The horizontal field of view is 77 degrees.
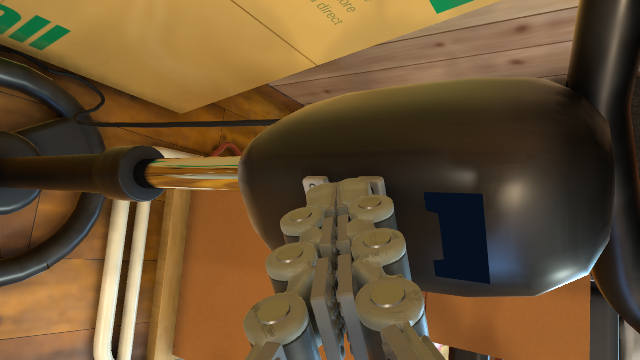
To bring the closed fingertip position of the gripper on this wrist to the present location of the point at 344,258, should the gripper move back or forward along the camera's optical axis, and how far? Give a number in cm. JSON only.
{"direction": "back", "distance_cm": 4.1}

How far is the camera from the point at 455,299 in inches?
31.07

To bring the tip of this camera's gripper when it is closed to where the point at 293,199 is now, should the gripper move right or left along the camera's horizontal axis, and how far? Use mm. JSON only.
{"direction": "left", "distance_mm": 21}

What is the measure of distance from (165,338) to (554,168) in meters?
0.827

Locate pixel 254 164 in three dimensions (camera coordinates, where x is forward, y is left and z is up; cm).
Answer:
(21.2, 3.4, 0.8)

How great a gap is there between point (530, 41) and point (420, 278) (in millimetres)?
652

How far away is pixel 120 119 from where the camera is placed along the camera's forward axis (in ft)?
2.442

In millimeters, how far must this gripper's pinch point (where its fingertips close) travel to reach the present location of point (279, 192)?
61

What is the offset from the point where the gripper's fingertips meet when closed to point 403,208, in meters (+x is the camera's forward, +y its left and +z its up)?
(0.017, -0.026, 0.005)

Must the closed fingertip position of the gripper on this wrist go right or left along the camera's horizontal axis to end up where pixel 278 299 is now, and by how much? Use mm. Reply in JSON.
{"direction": "left", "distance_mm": 18}

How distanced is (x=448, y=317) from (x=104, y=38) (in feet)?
2.519

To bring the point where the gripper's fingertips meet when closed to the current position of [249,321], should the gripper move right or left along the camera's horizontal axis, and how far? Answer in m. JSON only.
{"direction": "left", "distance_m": 0.024}

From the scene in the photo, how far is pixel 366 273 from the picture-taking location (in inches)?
3.94

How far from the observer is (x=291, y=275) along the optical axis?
10.7cm

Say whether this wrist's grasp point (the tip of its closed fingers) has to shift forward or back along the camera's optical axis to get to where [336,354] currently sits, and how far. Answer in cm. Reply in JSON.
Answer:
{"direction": "back", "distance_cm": 4.8}

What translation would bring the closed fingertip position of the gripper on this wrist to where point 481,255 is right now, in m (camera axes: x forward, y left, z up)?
(0.008, -0.055, -0.012)

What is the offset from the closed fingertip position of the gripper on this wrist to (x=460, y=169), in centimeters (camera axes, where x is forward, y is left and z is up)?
(0.2, -4.4, 2.1)

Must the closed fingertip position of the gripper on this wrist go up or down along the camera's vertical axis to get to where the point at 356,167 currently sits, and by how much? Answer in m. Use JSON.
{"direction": "up", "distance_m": 0.022}

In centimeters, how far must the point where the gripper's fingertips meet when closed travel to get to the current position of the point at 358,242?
3.7

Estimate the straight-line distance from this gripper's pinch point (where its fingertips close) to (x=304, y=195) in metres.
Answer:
0.047
